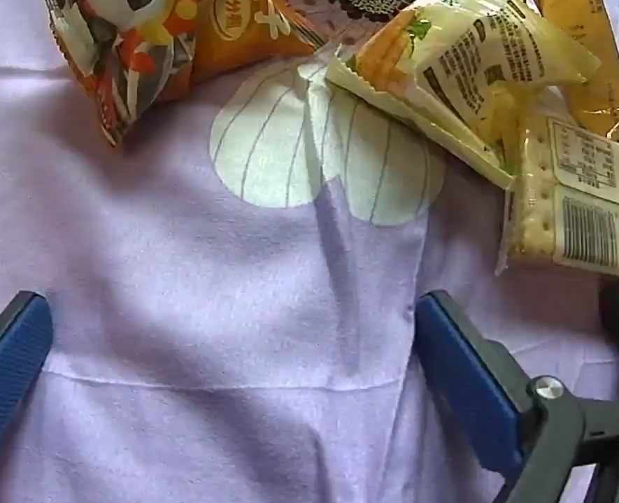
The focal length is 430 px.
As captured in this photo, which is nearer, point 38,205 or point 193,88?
point 38,205

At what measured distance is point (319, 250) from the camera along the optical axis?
0.122 metres

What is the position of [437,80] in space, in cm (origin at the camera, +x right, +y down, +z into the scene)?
(4.3, -5.2, 12.5)

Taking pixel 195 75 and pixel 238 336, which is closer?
pixel 238 336

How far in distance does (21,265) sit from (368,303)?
0.098 metres

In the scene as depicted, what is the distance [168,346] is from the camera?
0.334 feet

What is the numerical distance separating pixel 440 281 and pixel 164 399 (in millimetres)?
81

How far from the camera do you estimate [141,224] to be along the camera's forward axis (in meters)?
0.116

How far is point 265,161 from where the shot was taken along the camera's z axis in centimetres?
13.3

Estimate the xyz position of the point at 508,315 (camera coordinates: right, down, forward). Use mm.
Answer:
(61, 21, 120)

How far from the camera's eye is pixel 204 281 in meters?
0.112

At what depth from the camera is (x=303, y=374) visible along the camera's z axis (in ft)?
0.342

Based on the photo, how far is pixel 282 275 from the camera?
4.57 inches

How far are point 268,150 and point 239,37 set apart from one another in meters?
0.045

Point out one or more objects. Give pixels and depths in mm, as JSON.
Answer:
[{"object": "bed", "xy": [166, 250], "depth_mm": 114}]

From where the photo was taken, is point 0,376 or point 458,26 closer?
point 0,376

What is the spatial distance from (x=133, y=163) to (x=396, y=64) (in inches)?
3.54

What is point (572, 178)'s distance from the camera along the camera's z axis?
0.416ft
